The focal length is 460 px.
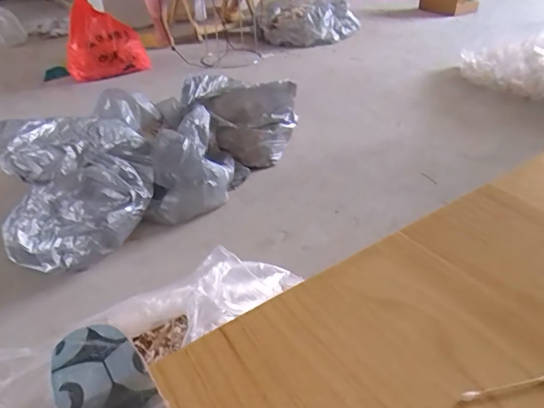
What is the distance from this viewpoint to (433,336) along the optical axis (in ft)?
1.093

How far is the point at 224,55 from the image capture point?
247.3 cm

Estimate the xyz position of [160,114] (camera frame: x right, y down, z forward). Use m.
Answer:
(-0.391, -0.316, 1.600)

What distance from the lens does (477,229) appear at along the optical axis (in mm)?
435

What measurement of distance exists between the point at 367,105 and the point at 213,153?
0.791 m

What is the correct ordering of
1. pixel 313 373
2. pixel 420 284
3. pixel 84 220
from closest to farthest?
pixel 313 373 → pixel 420 284 → pixel 84 220

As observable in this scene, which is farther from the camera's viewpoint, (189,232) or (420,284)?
(189,232)

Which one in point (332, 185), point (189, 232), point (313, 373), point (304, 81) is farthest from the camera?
point (304, 81)

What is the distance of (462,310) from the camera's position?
0.355 meters

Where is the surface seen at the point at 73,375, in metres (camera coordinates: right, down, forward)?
(-0.133, 0.115, 0.306)

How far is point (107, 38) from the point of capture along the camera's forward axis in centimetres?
212.3

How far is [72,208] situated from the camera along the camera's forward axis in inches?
40.14

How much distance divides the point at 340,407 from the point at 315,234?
94.0 cm

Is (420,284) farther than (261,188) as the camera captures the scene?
No

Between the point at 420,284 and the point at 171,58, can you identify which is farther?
the point at 171,58

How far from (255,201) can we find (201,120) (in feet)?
0.989

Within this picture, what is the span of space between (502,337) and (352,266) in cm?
12.6

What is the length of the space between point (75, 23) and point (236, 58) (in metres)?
0.806

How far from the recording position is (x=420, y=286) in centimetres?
37.8

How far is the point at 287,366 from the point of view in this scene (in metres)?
0.318

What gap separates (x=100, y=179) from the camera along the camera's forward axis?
1040 millimetres

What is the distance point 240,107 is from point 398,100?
77.9 centimetres

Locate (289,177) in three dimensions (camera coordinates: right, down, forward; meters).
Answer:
(0.059, -0.088, 1.509)
